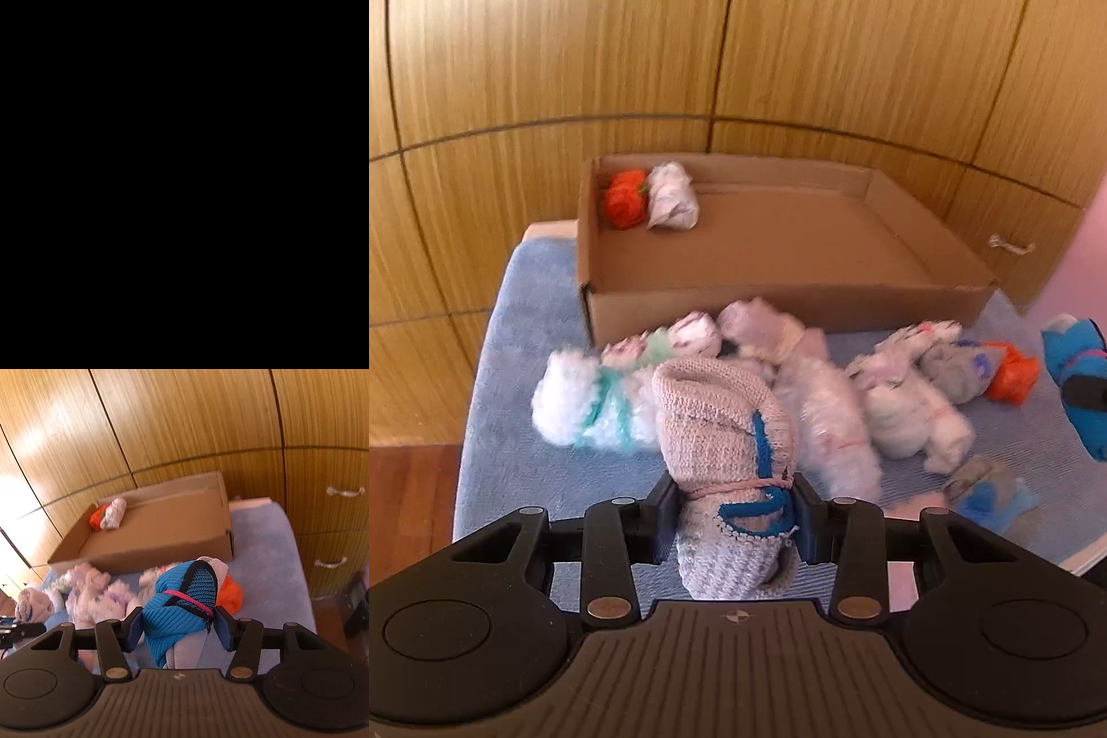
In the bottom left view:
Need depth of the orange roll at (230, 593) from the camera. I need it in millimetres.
186 mm

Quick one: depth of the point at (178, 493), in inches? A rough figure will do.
17 in

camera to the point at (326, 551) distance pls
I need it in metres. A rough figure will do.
0.50 m

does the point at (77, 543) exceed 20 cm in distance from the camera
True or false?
True

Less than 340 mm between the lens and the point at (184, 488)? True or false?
False

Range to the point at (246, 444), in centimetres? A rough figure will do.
36 cm

